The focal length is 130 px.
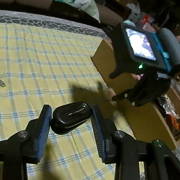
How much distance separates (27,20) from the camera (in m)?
0.416

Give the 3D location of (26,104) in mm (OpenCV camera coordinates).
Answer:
(-114, 29, 227)

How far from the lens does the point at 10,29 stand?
32.7 cm

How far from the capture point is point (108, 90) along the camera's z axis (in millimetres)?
384

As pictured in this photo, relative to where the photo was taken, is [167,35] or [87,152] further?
[87,152]

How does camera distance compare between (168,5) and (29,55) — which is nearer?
(29,55)

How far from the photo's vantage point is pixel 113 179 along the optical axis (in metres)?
0.219

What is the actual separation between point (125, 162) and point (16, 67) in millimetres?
284

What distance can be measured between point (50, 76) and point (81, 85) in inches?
3.25

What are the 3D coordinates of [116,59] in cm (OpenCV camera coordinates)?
(3.6, -3.9, 17.1)

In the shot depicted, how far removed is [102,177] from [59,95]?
191 mm

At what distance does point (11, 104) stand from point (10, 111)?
0.015 metres

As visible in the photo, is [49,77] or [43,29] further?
[43,29]

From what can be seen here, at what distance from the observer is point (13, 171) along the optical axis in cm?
4.9

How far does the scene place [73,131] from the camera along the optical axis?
9.74 inches

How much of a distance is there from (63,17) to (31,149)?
112.9 centimetres

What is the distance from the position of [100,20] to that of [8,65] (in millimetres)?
1176

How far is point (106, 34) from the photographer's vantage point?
28.78 inches

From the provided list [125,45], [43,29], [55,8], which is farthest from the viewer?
[55,8]

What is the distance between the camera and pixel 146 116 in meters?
0.297

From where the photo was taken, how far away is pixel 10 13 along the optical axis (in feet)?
1.291

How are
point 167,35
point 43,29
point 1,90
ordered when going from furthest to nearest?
point 43,29 > point 1,90 > point 167,35

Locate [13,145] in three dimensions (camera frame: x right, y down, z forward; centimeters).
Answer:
(-4.2, 3.4, 6.4)
